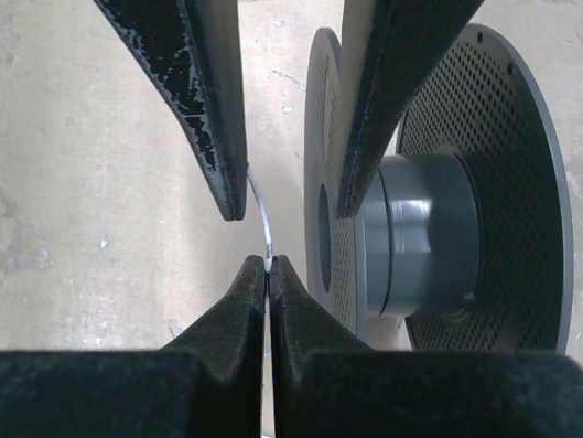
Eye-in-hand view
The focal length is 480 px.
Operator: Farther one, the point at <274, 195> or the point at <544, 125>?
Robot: The point at <274, 195>
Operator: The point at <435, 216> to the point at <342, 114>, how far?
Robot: 11 centimetres
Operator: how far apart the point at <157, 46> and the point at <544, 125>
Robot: 13 centimetres
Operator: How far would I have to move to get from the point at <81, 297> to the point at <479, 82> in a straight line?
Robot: 28 centimetres
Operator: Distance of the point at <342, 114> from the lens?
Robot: 10 centimetres
